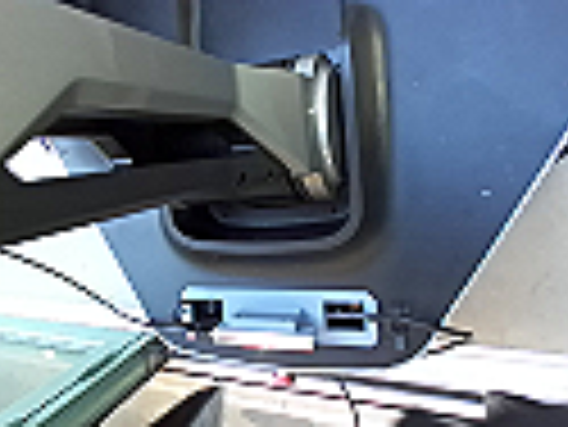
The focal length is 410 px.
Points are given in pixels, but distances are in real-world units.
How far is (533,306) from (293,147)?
546mm

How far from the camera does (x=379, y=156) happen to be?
0.37 meters

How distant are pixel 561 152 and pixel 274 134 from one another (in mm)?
260

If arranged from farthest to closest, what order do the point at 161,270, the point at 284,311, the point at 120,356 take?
the point at 120,356
the point at 161,270
the point at 284,311

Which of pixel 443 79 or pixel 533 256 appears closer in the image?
pixel 443 79

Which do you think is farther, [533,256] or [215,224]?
[533,256]

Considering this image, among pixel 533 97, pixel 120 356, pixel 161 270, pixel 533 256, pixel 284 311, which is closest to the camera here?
pixel 533 97

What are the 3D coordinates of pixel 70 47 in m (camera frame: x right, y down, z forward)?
(-0.072, -0.056, 0.142)

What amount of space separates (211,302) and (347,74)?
293 millimetres

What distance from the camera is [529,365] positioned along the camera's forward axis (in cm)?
64.5

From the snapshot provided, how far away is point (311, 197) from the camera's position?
0.36 meters

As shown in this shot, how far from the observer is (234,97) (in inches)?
9.64

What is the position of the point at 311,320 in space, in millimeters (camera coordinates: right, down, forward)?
(28, 110, 422)

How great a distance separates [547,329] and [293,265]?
18.60 inches

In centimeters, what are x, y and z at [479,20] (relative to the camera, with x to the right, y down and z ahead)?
(16.6, -16.5, 34.3)

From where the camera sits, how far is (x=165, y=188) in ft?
0.68

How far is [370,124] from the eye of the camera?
0.37 m

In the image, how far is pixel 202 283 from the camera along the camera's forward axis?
48.3 cm

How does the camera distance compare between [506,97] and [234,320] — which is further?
[234,320]

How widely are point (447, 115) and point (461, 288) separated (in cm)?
15.5

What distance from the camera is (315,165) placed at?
1.058 feet

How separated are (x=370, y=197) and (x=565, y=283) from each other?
43.9 cm

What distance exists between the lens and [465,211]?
0.36 meters
